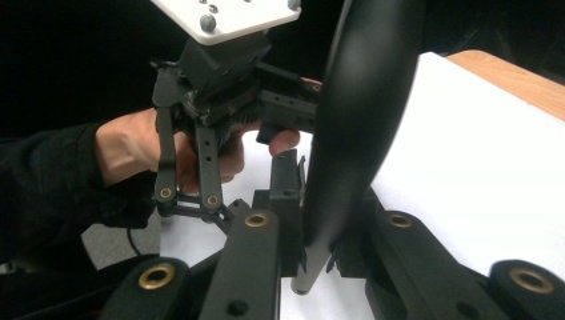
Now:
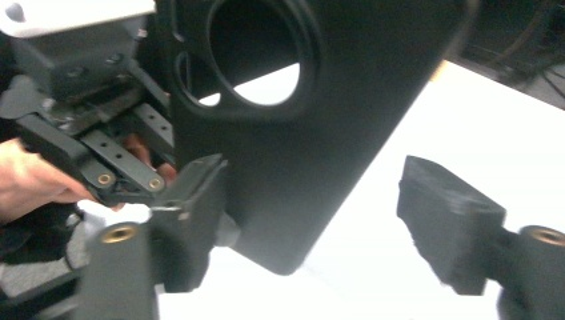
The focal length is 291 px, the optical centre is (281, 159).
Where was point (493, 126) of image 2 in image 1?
out of view
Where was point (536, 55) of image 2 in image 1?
out of view
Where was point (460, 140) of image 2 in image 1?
[553, 166]
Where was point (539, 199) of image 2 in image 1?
out of view
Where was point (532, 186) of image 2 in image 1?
out of view
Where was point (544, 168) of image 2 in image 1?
out of view
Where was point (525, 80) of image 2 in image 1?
out of view
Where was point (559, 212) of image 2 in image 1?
out of view
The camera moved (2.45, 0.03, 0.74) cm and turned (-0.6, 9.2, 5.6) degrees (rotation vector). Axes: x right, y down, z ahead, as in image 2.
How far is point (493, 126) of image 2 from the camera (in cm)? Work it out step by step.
Same point in image 1: out of view, so can't triangulate
Estimated depth ≈ 35.2 cm
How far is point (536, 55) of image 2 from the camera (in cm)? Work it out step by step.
Same point in image 1: out of view, so can't triangulate
Estimated depth ≈ 130.9 cm
